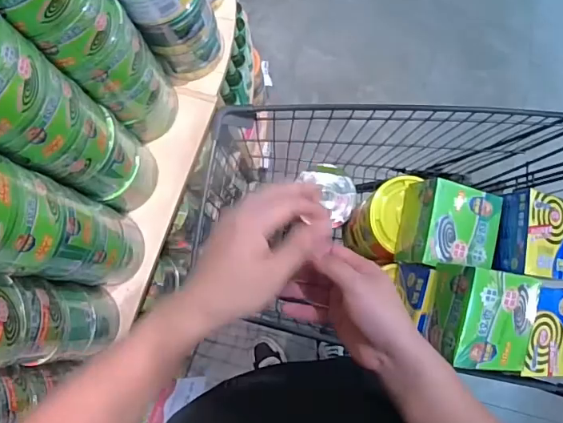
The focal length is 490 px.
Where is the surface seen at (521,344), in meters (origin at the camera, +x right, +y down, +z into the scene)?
(0.341, 0.184, 0.615)

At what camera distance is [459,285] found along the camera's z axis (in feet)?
2.015

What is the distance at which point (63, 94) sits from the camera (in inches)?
20.97

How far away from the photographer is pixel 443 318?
643mm

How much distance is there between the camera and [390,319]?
16.28 inches

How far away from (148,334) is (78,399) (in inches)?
3.26

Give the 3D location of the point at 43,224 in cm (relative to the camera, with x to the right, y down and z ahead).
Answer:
(-27.0, 1.6, 51.4)

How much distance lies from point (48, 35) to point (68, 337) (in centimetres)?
42.1

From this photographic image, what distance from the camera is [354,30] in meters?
1.521

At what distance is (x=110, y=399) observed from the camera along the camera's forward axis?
1.170ft

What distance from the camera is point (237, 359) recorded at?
1463 mm

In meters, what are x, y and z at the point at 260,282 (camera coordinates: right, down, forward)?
(-0.015, 0.054, 0.375)

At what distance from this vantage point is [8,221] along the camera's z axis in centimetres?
44.2

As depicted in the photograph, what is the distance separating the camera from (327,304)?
491 millimetres
